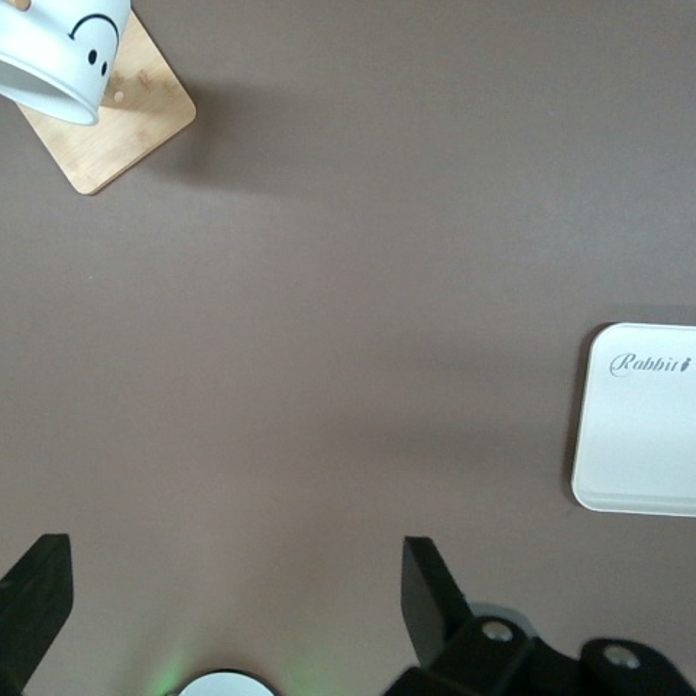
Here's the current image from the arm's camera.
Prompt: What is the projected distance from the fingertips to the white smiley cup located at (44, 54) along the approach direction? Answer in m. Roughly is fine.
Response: 0.19m.

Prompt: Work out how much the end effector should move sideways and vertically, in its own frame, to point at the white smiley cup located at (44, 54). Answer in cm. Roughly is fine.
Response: 13cm to the left, then 23cm up.

